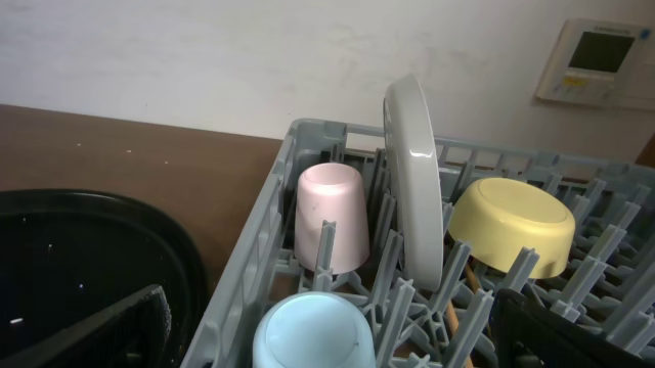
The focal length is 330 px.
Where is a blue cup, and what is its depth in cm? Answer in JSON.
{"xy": [311, 332], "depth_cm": 15.8}
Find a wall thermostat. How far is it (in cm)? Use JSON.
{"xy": [597, 61], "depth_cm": 52.0}
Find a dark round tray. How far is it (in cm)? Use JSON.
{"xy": [71, 255], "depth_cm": 31.4}
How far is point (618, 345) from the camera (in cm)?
22.4
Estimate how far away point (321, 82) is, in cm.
56.9
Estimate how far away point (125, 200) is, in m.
0.367
